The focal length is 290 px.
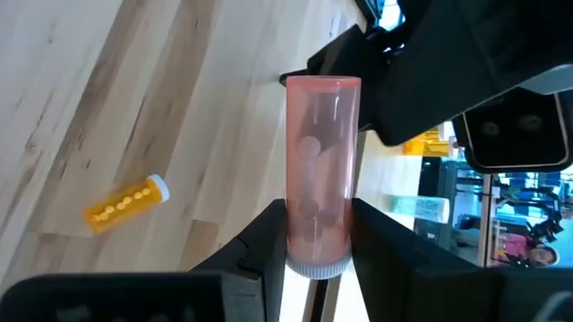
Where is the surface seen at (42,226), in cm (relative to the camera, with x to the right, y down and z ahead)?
(-18.6, 4.8, 21.4)

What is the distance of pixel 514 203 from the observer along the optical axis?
9.848 feet

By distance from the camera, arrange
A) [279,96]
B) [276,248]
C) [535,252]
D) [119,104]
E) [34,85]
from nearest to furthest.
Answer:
[276,248], [34,85], [119,104], [279,96], [535,252]

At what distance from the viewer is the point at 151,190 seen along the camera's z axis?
0.851 ft

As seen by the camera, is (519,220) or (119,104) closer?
(119,104)

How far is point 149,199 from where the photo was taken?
0.262 m

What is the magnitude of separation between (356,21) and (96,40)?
494 millimetres

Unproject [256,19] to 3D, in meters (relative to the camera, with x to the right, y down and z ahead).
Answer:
(-0.047, -0.186, 0.376)

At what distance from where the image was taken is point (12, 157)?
7.88 inches

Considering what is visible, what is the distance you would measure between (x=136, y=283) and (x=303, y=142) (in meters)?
0.069

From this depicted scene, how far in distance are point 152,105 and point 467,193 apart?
359.0 cm

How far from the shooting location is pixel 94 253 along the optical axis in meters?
0.240

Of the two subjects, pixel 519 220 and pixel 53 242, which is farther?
pixel 519 220

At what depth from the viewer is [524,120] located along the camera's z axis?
0.124 m

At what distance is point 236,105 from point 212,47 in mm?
69

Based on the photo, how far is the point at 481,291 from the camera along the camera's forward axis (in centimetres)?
4.1

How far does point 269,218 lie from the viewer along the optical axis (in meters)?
0.087
